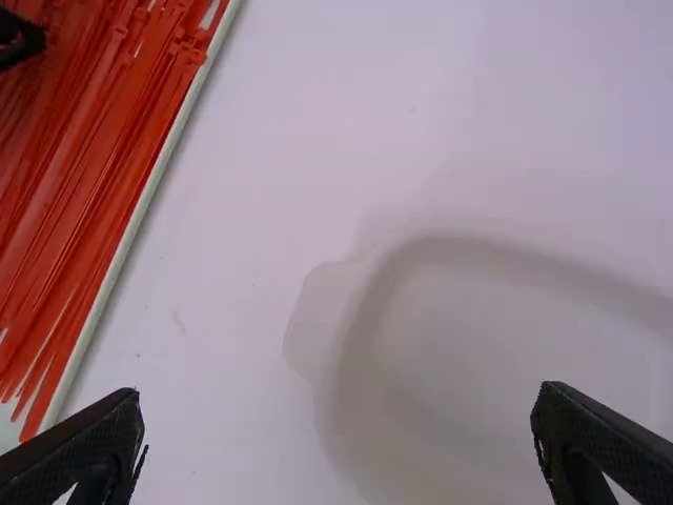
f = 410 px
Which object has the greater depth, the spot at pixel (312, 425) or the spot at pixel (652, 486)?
spot at pixel (312, 425)
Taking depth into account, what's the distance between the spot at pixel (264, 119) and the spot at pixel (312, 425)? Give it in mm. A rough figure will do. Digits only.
193
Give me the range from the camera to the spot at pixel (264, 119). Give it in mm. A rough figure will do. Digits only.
272
